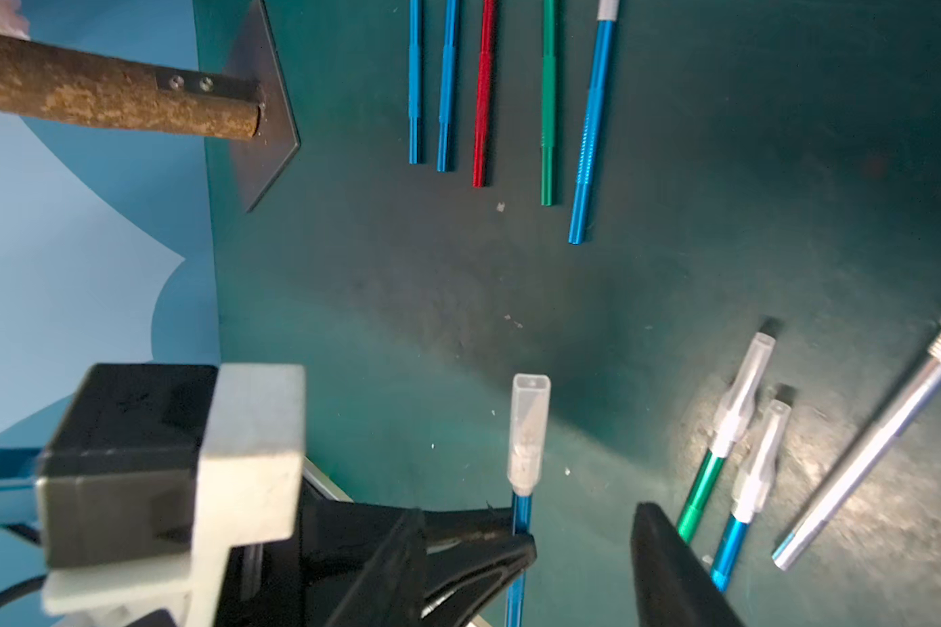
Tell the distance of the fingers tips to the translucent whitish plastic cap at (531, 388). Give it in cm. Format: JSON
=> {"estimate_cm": 5.4}
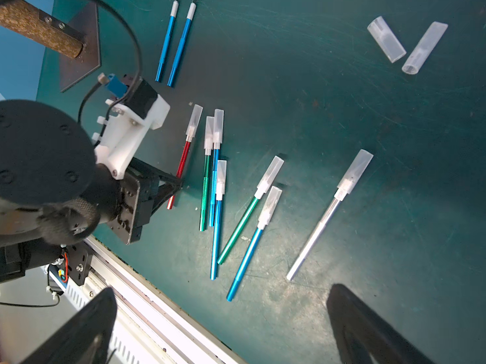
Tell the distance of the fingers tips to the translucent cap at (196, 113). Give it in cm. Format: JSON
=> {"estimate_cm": 25.4}
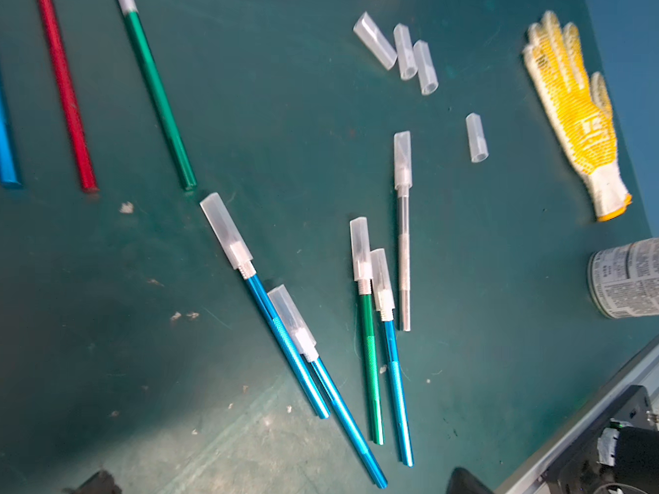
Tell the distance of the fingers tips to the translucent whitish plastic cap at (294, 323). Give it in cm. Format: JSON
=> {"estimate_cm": 10.4}
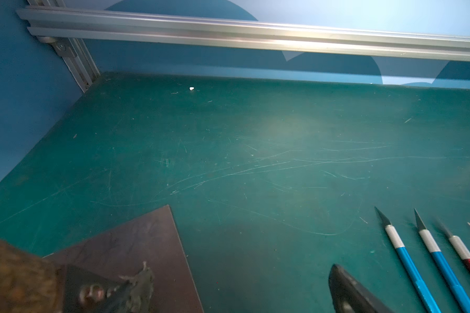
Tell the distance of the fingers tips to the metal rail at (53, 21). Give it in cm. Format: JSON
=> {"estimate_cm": 39.4}
